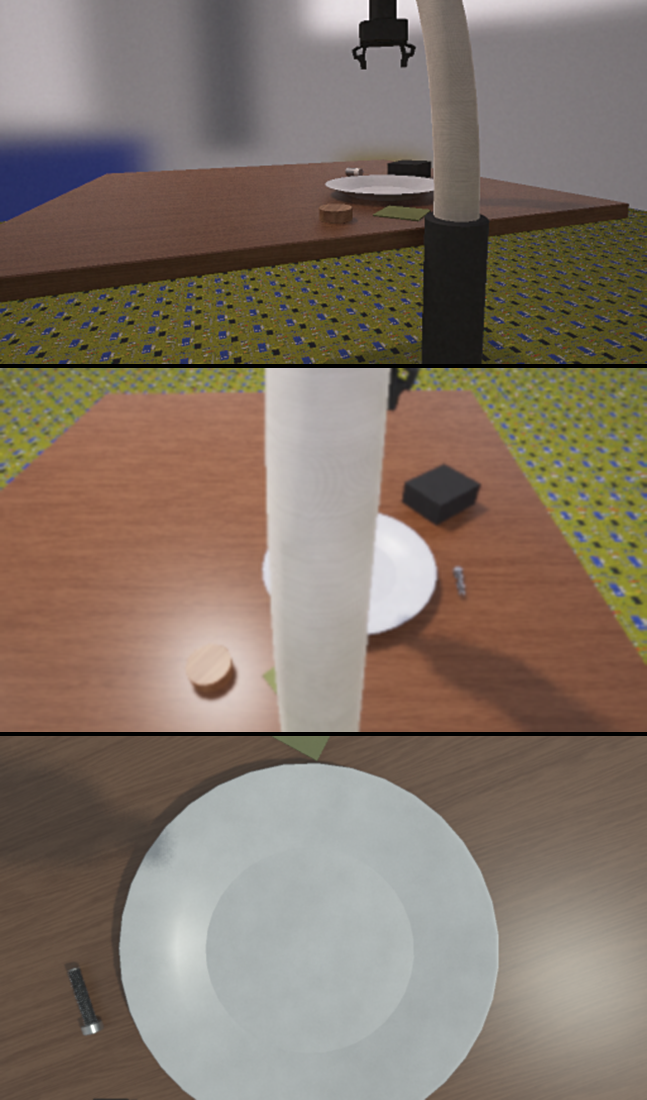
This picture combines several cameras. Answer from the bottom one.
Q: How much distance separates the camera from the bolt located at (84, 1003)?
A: About 0.422 m
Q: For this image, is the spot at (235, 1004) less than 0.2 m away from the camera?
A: No
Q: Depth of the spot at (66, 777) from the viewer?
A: About 0.414 m
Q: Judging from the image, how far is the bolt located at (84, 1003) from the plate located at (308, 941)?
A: About 0.170 m
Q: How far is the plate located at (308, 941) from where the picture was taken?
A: About 0.422 m
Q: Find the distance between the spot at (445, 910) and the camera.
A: About 0.410 m
